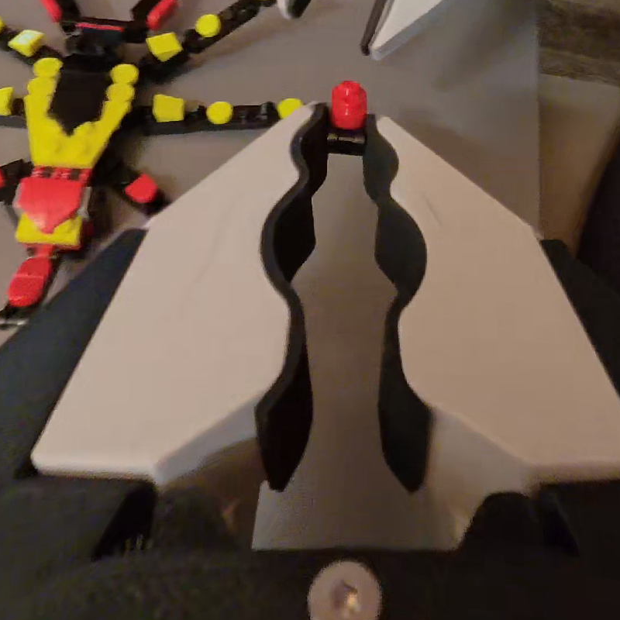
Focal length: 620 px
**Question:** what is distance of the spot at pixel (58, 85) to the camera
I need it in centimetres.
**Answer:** Roughly 19.3 cm from the viewpoint.

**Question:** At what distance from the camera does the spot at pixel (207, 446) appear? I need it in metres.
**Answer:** Approximately 0.072 m.

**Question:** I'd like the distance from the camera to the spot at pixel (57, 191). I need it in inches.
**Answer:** Somewhere near 7.2 in.

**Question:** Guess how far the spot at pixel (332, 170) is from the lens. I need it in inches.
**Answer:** Looks like 8.6 in.

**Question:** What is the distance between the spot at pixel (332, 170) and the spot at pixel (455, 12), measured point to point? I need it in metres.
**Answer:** They're about 0.102 m apart.

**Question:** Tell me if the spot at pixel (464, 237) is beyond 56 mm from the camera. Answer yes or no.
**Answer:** Yes

